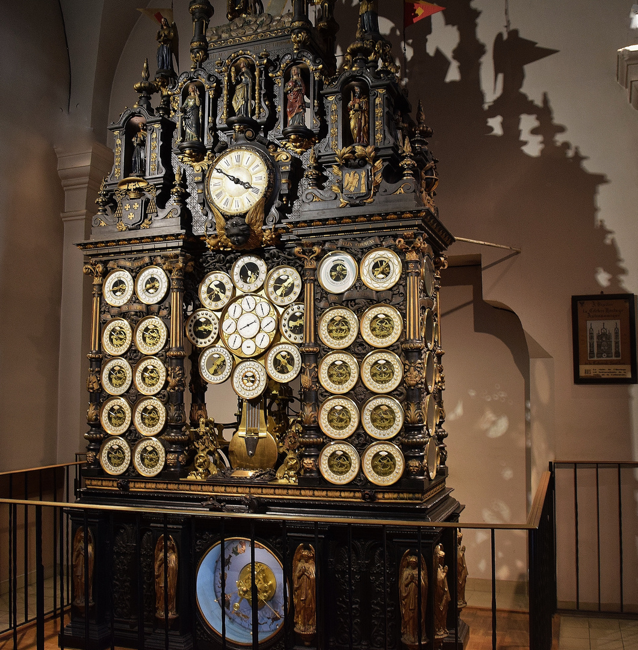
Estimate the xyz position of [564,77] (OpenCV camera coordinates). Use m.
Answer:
(2.57, -2.59, 7.31)

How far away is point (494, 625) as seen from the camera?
3.78 metres

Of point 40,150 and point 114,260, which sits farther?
point 40,150

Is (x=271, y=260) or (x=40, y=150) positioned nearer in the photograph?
(x=271, y=260)

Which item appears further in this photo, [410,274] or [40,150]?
[40,150]

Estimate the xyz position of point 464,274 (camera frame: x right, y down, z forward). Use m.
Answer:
(1.71, -0.59, 8.16)

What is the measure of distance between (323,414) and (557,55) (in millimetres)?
4698

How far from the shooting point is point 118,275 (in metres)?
6.30

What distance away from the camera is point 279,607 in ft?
18.3

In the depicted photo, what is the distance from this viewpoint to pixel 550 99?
734cm

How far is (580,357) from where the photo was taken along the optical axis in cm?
707

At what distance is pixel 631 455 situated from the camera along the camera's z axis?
687cm

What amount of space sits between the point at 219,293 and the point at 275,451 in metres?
1.46

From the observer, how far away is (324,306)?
5.58 meters

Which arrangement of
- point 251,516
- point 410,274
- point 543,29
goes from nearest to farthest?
1. point 251,516
2. point 410,274
3. point 543,29

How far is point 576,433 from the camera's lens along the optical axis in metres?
7.04

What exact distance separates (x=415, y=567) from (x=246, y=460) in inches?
66.3

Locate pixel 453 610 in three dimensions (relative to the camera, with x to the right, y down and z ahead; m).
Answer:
(1.06, 2.25, 5.51)

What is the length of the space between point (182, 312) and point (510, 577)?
465cm

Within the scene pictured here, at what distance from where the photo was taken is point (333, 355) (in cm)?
552

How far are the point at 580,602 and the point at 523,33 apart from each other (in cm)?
594

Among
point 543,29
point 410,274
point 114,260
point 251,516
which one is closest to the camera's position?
point 251,516

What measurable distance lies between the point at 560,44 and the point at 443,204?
2.04 meters
